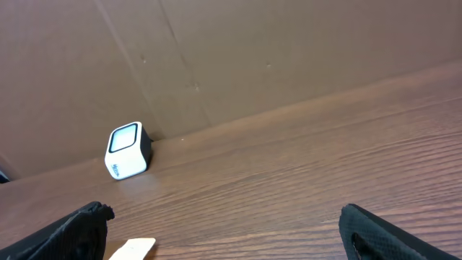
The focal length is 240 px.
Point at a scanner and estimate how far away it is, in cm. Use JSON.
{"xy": [128, 150], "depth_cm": 54.0}
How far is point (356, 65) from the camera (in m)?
0.558
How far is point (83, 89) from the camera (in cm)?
65.3
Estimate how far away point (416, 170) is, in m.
0.306
